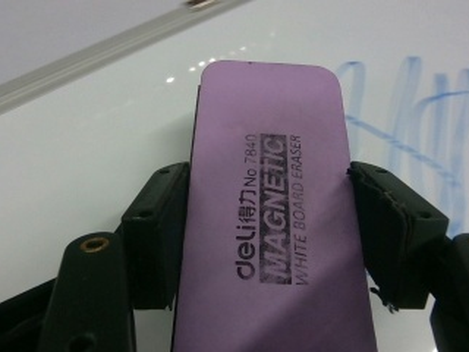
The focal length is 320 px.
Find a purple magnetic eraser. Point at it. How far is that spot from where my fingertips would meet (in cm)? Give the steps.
Where the fingertips would meet: pixel (267, 194), depth ~ 11.2 cm
Purple magnetic eraser: pixel (274, 289), depth ~ 7.4 cm
Forward = object depth - fingertip depth = 7.4 - 11.2 = -3.8 cm
Right of the fingertips ~ -0.2 cm
Down from the fingertips ~ 2.0 cm
Total distance = sqrt(forward**2 + right**2 + down**2) = sqrt((-3.8)**2 + (-0.2)**2 + 2.0**2) = 4.3 cm
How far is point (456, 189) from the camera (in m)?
0.142
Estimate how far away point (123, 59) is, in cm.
17.1
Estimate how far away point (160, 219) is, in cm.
6.6
